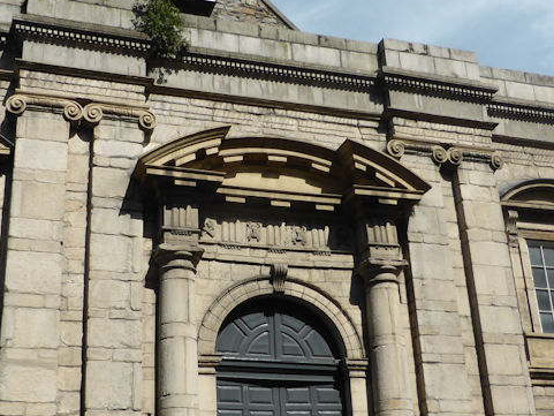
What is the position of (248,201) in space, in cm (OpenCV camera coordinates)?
(-48, -11, 1358)

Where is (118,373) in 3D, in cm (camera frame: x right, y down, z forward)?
(-230, 240, 1164)

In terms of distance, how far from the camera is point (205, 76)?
14.5 meters

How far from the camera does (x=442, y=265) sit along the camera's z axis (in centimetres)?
1428

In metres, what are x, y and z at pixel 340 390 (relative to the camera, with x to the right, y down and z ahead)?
(1.03, 2.97, 13.31)

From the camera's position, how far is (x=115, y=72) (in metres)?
13.6

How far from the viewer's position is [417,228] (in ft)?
47.3

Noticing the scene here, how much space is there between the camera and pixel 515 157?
1639 centimetres

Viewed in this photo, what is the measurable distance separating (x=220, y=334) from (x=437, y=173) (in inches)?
203

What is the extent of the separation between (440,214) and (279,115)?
340 cm

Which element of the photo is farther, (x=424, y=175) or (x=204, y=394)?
(x=424, y=175)

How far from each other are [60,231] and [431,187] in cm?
644

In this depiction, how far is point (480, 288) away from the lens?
14297 millimetres

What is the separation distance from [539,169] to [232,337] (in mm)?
7400

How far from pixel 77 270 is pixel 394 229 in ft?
17.8

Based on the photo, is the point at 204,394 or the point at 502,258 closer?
the point at 204,394

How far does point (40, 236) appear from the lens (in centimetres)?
1209

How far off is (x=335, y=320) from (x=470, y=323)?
2479mm

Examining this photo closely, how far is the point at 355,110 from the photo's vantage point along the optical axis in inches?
600

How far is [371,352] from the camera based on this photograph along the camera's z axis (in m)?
13.3
